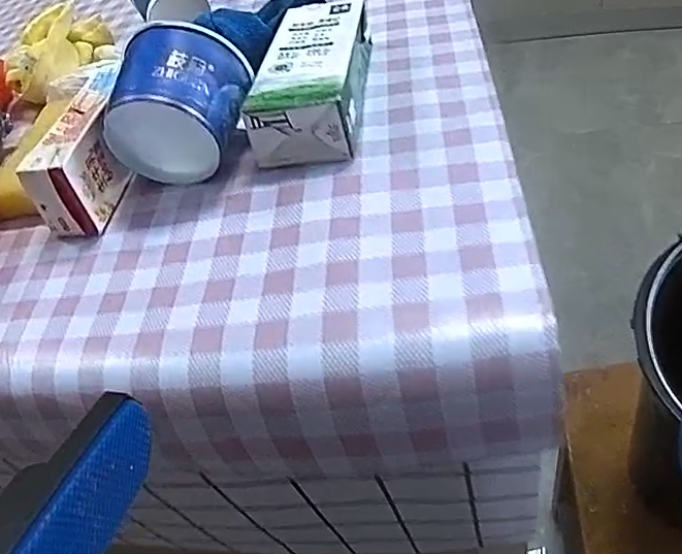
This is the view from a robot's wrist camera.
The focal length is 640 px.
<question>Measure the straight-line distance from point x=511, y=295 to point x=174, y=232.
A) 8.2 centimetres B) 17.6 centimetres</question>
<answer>B) 17.6 centimetres</answer>
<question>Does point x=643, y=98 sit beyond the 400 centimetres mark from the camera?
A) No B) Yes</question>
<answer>A) No</answer>
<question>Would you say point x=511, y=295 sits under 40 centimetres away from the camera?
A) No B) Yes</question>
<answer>B) Yes</answer>
